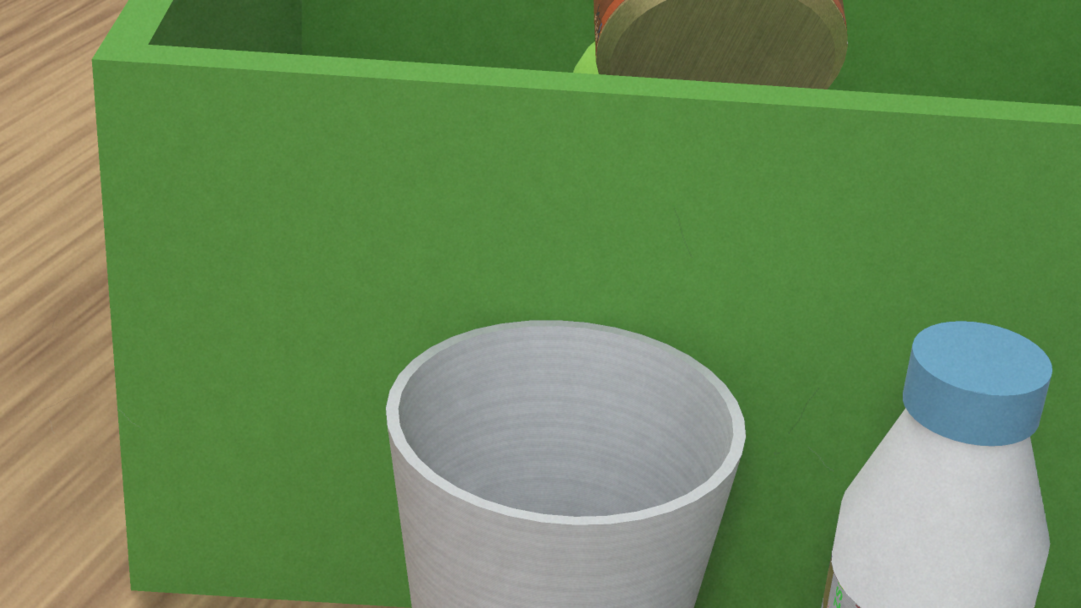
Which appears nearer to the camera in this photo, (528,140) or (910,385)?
(910,385)

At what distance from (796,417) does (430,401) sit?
0.104 meters

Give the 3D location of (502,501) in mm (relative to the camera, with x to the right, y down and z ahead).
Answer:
(-11, 55, 483)

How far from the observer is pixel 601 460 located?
479 millimetres

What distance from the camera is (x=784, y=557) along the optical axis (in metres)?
0.509

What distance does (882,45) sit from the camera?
2.409 ft

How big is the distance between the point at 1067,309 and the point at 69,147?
18.43 inches

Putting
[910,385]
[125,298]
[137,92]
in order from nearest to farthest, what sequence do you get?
[910,385] < [137,92] < [125,298]

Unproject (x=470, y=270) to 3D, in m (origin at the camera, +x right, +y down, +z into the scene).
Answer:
(-0.018, -0.009, 0.462)

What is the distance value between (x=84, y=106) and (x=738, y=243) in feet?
1.458

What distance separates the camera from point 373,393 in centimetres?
48.3

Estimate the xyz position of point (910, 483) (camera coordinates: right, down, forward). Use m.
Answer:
(0.081, 0.039, 0.384)

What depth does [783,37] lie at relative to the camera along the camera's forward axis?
1.654ft

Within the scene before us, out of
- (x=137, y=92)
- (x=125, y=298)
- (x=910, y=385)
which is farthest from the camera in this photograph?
(x=125, y=298)

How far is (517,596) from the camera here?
0.409 metres

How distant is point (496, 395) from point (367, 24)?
30.7 cm

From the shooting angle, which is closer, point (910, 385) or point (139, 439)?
point (910, 385)

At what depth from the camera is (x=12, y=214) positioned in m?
0.715

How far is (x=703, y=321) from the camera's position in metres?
0.469

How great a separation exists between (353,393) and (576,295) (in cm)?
6.9

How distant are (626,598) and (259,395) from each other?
0.129 m

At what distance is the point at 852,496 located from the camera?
15.78 inches
